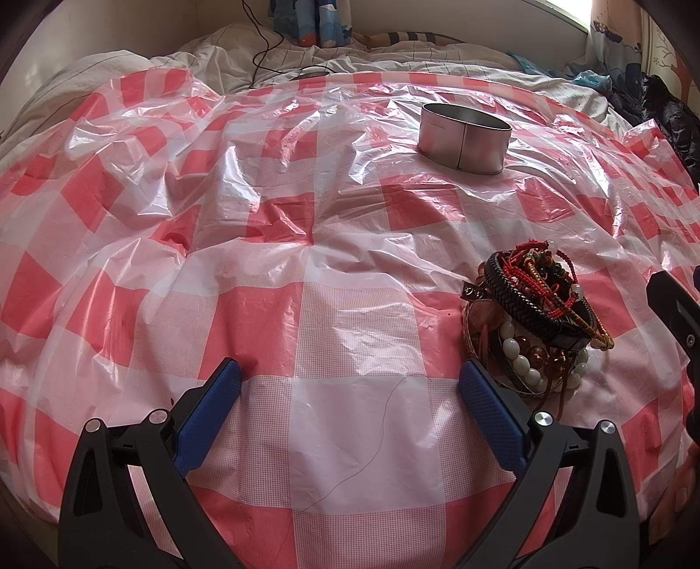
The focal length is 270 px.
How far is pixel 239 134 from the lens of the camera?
0.251 m

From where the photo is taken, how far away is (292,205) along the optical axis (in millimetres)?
211

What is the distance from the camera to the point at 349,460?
83 millimetres

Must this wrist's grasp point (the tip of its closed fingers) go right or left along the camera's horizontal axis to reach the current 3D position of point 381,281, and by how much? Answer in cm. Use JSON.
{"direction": "right", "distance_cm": 1.9}

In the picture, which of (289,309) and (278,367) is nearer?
(278,367)

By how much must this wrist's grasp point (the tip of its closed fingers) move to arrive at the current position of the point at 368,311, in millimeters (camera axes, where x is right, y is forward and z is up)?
(10, 2, 22)

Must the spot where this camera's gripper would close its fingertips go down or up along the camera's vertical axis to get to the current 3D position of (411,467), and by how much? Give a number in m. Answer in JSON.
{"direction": "down", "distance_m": 0.032}

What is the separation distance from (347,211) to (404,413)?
14.7 cm

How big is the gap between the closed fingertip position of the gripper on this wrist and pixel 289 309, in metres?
0.037

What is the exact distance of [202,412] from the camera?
0.244 ft

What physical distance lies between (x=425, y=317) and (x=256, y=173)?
7.82 inches

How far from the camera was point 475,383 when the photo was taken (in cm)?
9.2

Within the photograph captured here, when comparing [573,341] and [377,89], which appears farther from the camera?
[377,89]

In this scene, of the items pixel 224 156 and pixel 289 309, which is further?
pixel 224 156

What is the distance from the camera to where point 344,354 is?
11.4 centimetres

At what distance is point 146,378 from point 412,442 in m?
0.135

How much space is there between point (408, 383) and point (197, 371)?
9.9 cm

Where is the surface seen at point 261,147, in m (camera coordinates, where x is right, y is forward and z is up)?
(-0.087, 0.238, 0.140)

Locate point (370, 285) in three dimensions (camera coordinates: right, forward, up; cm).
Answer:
(1.3, 14.9, 0.0)

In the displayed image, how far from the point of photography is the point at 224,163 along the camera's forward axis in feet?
0.720

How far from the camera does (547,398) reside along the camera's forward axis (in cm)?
9.8

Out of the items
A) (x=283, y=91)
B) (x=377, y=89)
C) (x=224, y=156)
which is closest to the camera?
(x=224, y=156)

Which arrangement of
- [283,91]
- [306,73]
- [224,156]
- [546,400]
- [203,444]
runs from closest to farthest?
[203,444] < [546,400] < [224,156] < [283,91] < [306,73]

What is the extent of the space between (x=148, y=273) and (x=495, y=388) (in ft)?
0.707

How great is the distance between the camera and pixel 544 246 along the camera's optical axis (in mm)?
132

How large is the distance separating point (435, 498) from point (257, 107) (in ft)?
1.703

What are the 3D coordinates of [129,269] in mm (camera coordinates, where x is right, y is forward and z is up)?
(-162, 152, 12)
